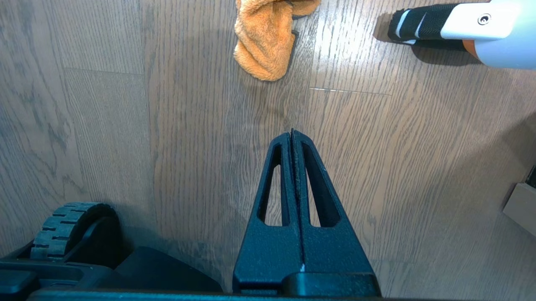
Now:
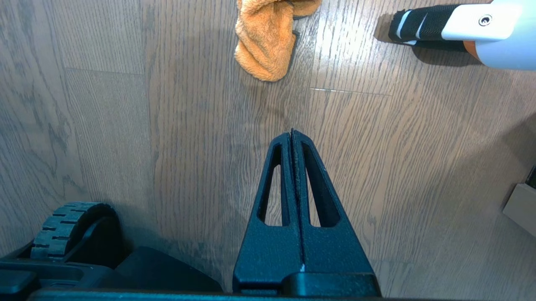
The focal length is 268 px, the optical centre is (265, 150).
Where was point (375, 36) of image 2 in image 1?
[374, 35]
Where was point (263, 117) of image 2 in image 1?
[263, 117]
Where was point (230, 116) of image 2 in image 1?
[230, 116]
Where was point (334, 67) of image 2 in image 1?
[333, 67]
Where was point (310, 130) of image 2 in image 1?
[310, 130]
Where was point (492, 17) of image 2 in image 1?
[491, 16]
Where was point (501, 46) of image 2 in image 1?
[500, 45]
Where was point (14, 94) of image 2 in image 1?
[14, 94]
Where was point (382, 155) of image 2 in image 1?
[382, 155]
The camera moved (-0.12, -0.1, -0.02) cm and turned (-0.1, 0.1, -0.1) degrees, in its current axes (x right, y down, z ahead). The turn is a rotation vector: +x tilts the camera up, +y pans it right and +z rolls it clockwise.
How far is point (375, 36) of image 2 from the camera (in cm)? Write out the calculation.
In image 1: (374, 35)
Lens distortion: small
With the camera's turn undone = (374, 35) rotated by (0.1, -0.1, 0.1) degrees = (374, 35)
Disparity in x = 374 − 375 = -1 px, too small to triangulate
Depth ≈ 37.2 cm
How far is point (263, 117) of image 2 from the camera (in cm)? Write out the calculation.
In image 1: (263, 117)
Lens distortion: small
With the camera's turn undone = (263, 117) rotated by (0.1, -0.1, 0.1) degrees = (263, 117)
Disparity in x = 263 − 263 = 0 px, too small to triangulate
Depth ≈ 42.1 cm
